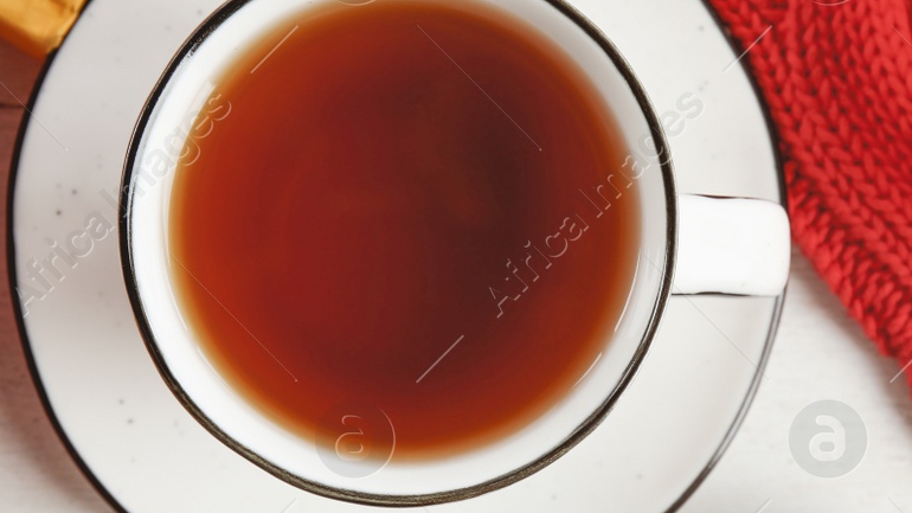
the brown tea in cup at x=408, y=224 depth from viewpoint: 36 cm
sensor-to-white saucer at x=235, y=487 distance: 38 cm
